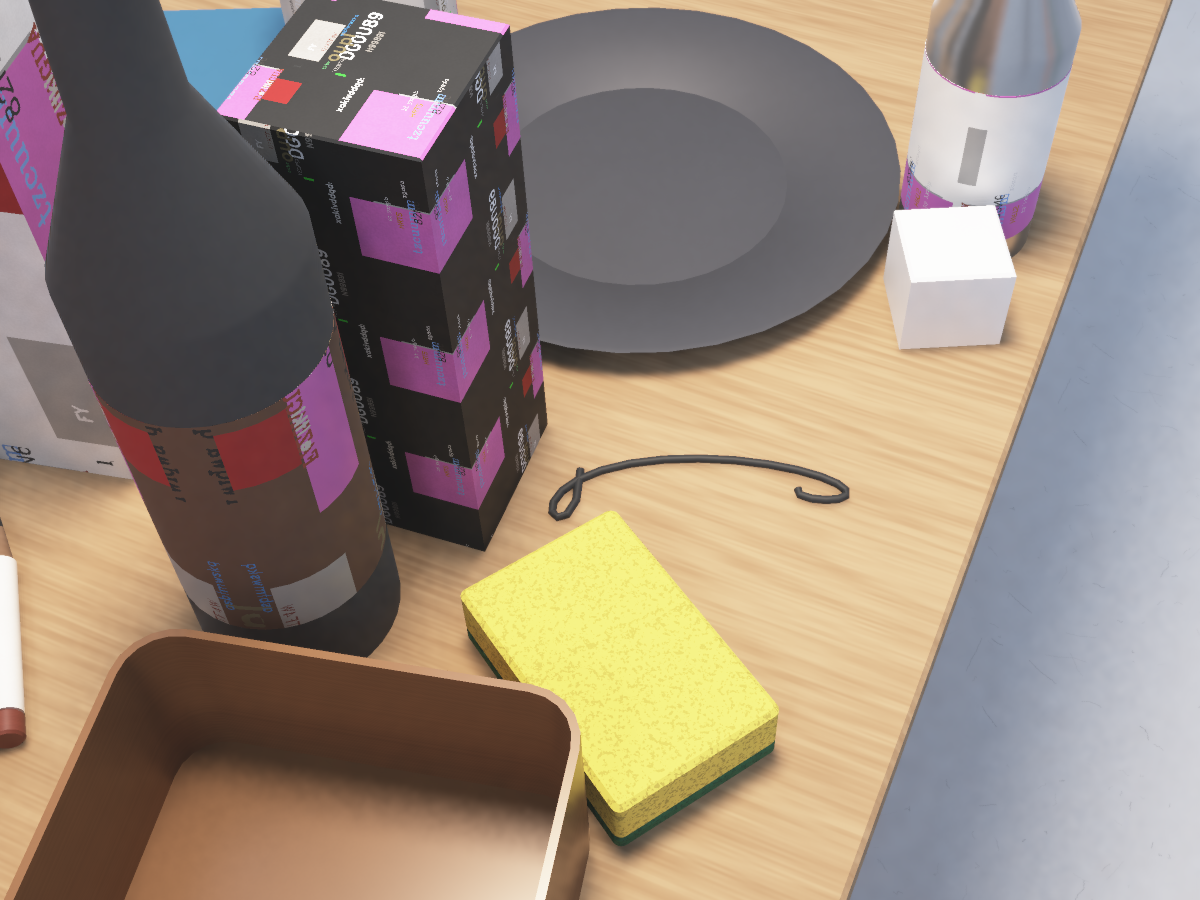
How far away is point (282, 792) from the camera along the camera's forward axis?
1.707ft

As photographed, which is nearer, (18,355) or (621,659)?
(621,659)

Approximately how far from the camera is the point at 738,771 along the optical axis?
520 mm

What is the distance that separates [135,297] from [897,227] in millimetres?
346

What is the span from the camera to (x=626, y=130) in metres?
0.734

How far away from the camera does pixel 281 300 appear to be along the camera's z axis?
0.416 meters

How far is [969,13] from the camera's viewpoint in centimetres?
58.6

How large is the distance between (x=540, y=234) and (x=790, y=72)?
0.527 ft

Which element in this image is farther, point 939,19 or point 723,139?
point 723,139

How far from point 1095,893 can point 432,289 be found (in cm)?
87.2

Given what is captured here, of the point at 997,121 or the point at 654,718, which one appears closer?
the point at 654,718

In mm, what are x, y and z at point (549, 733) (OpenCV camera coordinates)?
(-16, 91, 478)

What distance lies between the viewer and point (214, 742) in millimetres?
532

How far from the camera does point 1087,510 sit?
1349mm

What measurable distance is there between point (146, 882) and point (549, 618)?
0.530 feet

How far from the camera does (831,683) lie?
0.543m

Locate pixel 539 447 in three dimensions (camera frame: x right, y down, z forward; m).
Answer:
(-0.025, -0.001, 0.616)

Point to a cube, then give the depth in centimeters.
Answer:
(948, 277), 61.0 centimeters
